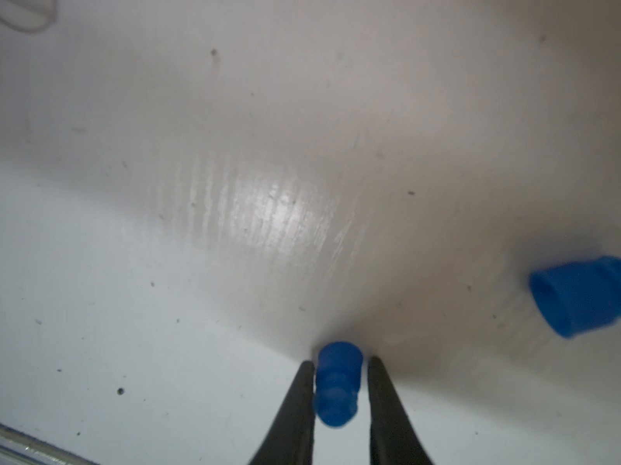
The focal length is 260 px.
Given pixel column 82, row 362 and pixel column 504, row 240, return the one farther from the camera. Pixel column 82, row 362
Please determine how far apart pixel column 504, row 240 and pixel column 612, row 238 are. 1.1 inches
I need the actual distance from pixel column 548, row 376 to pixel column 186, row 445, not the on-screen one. 6.5 inches
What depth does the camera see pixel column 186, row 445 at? 5.6 inches
